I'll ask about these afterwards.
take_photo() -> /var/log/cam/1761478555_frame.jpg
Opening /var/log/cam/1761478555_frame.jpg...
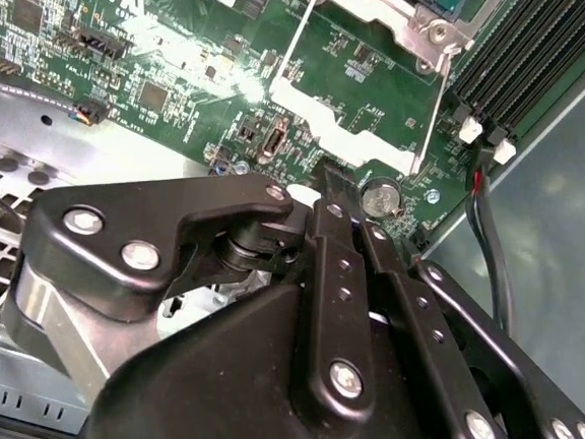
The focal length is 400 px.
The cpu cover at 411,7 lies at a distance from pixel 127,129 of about 14.9 centimetres.
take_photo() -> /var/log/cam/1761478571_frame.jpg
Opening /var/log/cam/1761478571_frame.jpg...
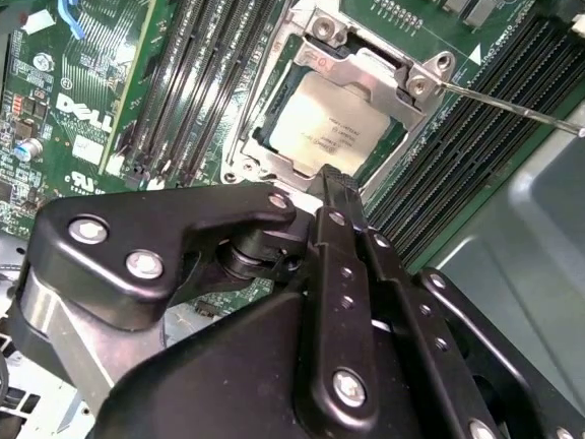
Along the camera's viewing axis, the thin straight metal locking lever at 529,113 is 12.0 centimetres out.
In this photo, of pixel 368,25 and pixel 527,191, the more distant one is pixel 527,191.
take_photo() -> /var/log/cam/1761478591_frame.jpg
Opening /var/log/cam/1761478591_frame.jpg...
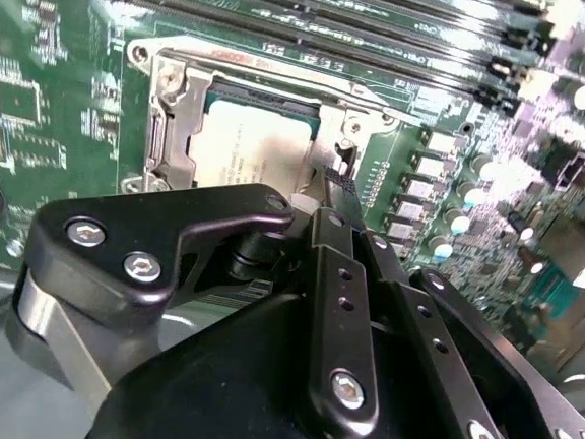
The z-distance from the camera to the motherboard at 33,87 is 15.0 centimetres.
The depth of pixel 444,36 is 13.8 centimetres.
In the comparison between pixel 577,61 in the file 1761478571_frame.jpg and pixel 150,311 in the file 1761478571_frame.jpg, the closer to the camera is pixel 150,311 in the file 1761478571_frame.jpg.
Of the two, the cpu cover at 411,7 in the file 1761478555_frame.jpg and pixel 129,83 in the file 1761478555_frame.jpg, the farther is pixel 129,83 in the file 1761478555_frame.jpg.
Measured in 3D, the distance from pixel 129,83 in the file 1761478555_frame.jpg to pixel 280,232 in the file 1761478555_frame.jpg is 12.1 centimetres.
